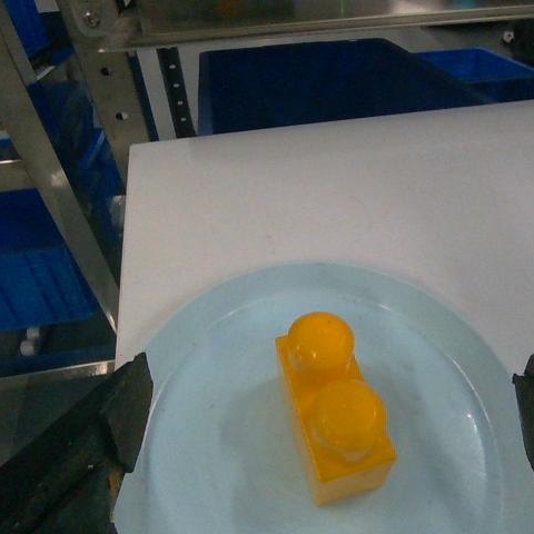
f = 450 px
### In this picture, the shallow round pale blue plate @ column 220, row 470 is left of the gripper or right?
left

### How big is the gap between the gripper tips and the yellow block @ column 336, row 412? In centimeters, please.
5.6

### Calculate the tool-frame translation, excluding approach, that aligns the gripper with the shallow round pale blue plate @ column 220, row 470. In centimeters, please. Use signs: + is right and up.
(-3.8, -9.8)

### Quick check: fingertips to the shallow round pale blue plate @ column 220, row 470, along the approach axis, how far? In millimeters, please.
49

